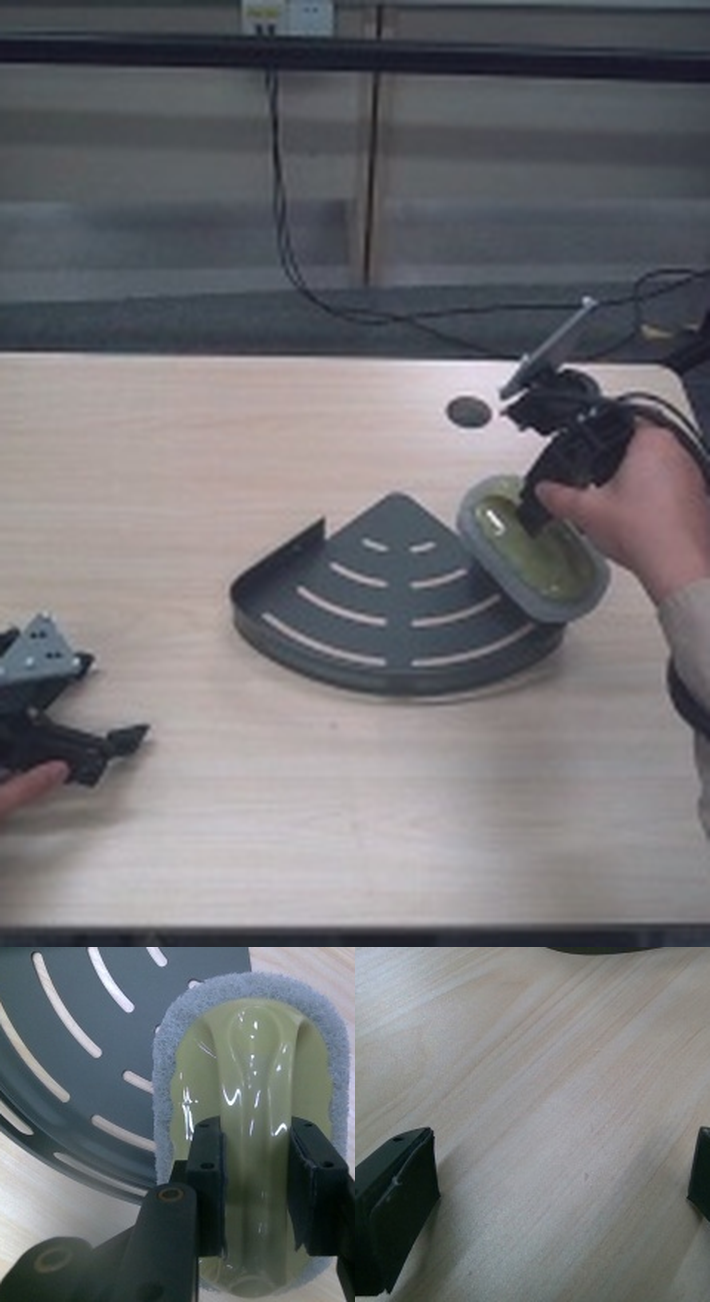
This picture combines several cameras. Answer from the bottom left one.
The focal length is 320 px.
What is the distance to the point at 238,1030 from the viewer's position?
0.098m

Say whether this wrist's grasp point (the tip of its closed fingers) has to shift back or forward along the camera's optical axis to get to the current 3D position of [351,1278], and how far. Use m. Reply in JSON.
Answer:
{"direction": "back", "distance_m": 0.044}

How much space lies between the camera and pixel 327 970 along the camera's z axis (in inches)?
8.67

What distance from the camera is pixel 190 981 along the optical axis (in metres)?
0.236

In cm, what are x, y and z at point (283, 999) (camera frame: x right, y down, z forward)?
(4.2, -4.9, 12.2)

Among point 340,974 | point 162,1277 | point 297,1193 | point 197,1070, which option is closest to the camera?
point 162,1277

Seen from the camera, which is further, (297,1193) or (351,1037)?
(351,1037)

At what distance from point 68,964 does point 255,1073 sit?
0.210 metres

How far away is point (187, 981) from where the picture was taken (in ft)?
0.771

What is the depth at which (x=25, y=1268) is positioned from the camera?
0.060 m

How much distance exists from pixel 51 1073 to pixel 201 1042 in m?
0.168

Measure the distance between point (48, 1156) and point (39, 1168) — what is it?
4.5cm

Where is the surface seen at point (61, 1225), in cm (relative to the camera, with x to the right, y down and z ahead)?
(-8.7, 7.8, 26.0)

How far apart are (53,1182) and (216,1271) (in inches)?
7.43

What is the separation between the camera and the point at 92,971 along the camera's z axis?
245 millimetres

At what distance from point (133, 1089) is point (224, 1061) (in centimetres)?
15.5

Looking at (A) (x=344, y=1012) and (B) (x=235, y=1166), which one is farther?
(A) (x=344, y=1012)

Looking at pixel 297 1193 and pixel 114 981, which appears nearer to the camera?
pixel 297 1193

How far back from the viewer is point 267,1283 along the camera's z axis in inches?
3.86

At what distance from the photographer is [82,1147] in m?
0.251

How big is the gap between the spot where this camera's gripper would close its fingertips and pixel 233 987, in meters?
0.061

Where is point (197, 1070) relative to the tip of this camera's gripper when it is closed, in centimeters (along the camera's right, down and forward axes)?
(-1.7, -2.7, 1.5)

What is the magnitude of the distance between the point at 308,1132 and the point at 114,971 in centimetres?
20.8

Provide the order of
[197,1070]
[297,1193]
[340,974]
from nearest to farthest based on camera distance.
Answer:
1. [297,1193]
2. [197,1070]
3. [340,974]

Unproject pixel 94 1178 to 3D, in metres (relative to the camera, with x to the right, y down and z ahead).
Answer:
(-0.057, 0.037, 0.233)

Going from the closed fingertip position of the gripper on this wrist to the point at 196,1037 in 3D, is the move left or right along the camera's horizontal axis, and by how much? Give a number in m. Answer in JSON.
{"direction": "left", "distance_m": 0.018}

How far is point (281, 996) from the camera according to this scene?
12.1 centimetres
